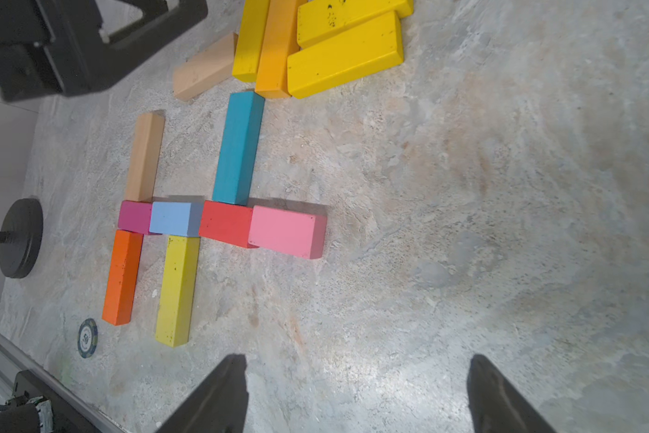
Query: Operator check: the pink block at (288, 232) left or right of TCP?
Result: Left.
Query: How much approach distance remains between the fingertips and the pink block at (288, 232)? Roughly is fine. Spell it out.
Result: Twelve centimetres.
